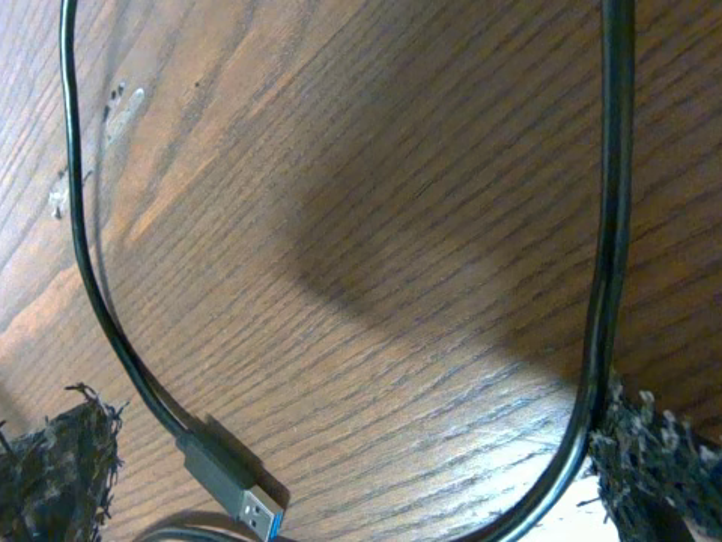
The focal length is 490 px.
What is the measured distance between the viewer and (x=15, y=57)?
0.22 meters

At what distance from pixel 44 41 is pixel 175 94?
0.10 m

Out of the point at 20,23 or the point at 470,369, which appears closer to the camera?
the point at 470,369

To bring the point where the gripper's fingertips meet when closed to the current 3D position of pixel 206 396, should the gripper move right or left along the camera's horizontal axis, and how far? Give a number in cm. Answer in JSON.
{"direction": "left", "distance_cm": 4.9}

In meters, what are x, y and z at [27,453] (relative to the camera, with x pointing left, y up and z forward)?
(0.048, -0.027, 0.069)

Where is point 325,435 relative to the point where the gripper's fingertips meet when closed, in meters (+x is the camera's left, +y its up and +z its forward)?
(0.007, -0.012, 0.042)

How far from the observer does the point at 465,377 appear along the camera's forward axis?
0.375ft

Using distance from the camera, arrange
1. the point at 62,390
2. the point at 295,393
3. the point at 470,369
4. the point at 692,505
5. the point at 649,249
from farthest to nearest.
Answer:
the point at 62,390 → the point at 295,393 → the point at 470,369 → the point at 649,249 → the point at 692,505

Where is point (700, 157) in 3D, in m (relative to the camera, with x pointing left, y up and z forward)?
(-0.060, 0.020, 0.088)

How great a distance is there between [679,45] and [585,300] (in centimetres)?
4.9

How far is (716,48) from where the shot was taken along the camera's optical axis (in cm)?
8.6

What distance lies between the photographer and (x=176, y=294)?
0.17m

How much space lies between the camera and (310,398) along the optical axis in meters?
0.14

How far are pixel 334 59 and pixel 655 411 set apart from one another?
109 mm

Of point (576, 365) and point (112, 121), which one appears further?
point (112, 121)

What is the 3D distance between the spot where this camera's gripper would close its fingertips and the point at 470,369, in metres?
0.04

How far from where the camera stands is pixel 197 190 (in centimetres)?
15.9

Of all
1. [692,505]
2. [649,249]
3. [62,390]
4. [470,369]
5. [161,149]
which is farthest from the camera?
[62,390]

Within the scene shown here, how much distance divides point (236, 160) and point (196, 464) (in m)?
0.10

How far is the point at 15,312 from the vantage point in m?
0.24

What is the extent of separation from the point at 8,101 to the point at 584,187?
26.0cm

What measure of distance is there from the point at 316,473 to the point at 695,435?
0.09 meters

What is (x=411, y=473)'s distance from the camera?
12.4 centimetres

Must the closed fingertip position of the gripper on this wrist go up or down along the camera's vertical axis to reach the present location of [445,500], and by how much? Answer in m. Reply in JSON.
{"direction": "down", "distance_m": 0.021}

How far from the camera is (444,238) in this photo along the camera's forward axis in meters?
0.12

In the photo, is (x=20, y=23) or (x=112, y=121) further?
(x=20, y=23)

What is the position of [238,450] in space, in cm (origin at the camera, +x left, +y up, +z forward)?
(4.0, -5.8, 15.7)
